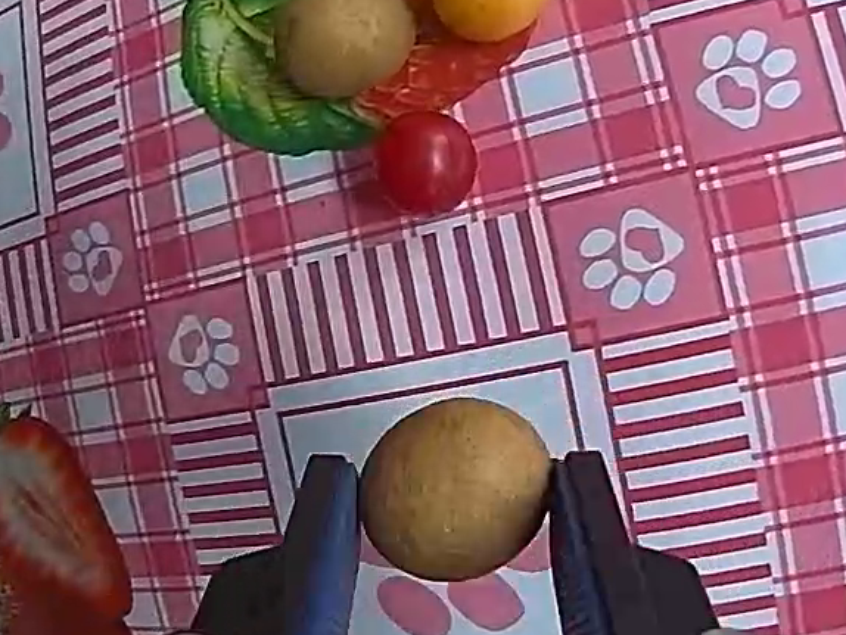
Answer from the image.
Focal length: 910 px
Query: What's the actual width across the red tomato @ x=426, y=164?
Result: 1.9cm
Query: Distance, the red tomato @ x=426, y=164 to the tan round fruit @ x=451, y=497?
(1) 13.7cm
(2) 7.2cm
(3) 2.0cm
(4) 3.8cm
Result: 2
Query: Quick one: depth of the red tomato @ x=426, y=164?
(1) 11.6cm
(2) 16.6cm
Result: 2
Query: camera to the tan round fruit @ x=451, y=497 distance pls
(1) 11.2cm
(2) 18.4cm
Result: 1
